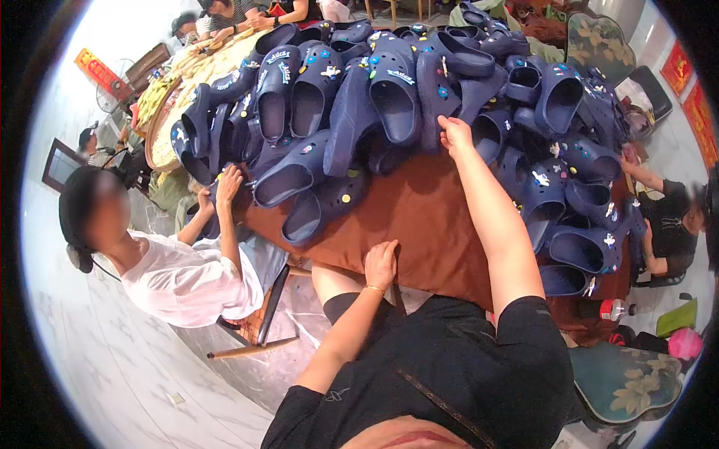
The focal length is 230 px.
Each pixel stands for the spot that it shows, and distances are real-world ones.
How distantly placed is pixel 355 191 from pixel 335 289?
0.960 feet

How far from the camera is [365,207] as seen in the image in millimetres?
613

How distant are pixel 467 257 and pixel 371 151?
15.08 inches

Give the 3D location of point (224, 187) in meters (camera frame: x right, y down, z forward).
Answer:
(-0.464, -0.104, 0.594)

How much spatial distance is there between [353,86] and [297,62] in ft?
0.609

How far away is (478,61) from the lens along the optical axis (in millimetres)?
471

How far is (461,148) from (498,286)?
0.895 ft

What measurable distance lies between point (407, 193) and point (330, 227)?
0.743 feet

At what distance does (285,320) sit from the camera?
3.924 ft

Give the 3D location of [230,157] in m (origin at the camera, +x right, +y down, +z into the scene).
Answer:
(-0.518, -0.229, 0.682)

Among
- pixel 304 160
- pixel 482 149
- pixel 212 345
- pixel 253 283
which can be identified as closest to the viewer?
pixel 304 160

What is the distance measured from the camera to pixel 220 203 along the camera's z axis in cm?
58.5

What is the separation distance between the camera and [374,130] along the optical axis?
0.599 meters

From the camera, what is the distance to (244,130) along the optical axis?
664mm

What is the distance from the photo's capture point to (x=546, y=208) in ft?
1.611

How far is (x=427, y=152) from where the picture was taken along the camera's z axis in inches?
23.93

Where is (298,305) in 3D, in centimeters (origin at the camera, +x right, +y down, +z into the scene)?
(-45.0, 49.6, 123.6)

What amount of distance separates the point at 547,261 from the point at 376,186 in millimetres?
523

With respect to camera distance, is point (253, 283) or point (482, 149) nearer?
point (482, 149)

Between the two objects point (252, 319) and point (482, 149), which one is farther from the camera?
point (252, 319)

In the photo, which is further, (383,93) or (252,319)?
(252,319)

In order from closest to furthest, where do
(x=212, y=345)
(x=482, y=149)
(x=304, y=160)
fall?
1. (x=304, y=160)
2. (x=482, y=149)
3. (x=212, y=345)

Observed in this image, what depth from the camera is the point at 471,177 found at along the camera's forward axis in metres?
0.401
